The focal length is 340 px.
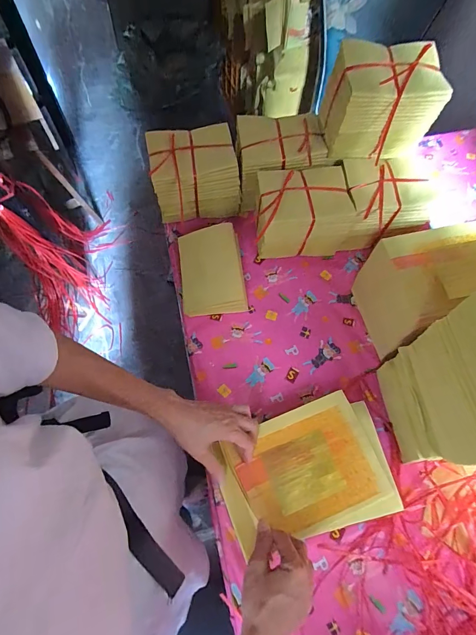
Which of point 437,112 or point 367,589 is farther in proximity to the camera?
point 437,112

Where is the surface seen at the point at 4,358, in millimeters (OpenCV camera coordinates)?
(-223, 39, 324)

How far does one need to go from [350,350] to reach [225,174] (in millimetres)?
401

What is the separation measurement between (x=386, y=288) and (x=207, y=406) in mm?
365

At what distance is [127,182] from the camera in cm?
168.0

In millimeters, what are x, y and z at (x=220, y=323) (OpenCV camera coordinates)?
(-33, 11, 649)

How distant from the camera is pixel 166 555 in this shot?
38.0 cm

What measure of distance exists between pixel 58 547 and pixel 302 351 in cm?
48.1

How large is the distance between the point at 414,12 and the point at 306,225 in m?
0.97

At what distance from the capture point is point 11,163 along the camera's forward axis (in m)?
1.31

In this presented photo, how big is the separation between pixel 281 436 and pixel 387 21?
1282 millimetres

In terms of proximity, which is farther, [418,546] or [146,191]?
[146,191]

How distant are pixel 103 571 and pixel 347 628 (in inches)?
15.60

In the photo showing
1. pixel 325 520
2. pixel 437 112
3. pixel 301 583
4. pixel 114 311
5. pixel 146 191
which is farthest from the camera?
pixel 146 191

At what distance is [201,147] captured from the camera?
2.103 feet

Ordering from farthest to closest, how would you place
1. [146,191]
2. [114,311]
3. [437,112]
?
1. [146,191]
2. [114,311]
3. [437,112]

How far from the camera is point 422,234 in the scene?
546 mm

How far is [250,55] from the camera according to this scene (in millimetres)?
1443

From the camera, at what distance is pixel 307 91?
1.30m

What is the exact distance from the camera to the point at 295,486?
49.2 centimetres

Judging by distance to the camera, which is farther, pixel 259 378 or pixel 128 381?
pixel 259 378

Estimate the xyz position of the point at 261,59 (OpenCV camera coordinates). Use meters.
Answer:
(0.094, -1.044, 1.375)

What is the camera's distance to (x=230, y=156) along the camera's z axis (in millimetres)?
622
